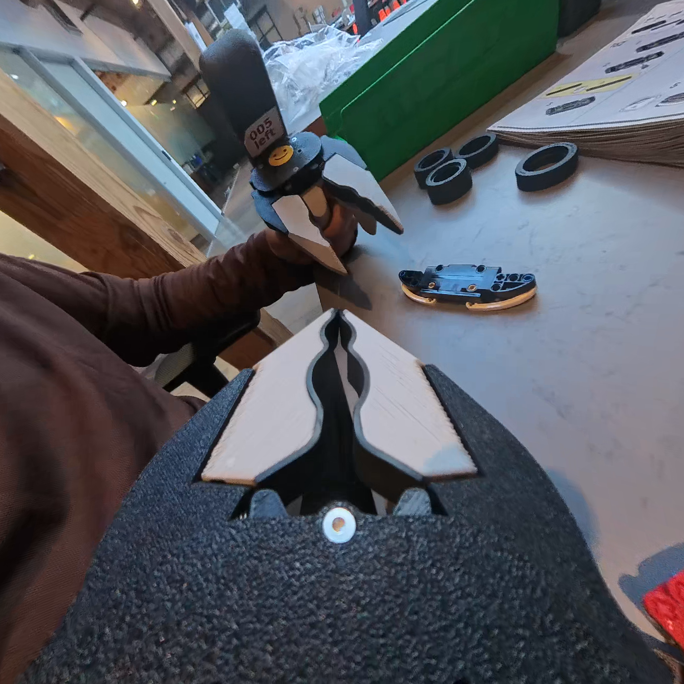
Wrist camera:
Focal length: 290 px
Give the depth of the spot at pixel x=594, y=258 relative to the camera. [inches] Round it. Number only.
7
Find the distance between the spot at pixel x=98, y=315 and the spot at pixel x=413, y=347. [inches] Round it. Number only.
14
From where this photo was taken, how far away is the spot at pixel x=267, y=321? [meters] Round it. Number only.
1.05
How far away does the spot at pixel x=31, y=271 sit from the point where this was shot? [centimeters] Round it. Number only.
30
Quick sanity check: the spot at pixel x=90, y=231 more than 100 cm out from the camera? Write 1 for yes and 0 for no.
0
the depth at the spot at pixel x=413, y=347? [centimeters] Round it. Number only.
22
